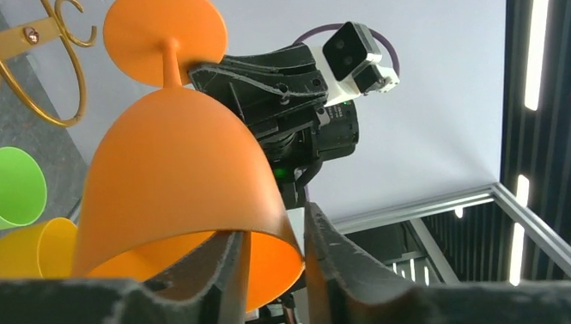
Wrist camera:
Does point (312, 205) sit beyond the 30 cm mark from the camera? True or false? False
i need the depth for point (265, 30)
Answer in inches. It's about 29 in away.
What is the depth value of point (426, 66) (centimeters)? Point (426, 66) sits about 79 cm away.
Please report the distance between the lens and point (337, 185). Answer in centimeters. The camera is 91 cm from point (337, 185).
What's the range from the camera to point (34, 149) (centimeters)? Depth: 65 cm.
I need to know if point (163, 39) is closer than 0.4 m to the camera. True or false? True
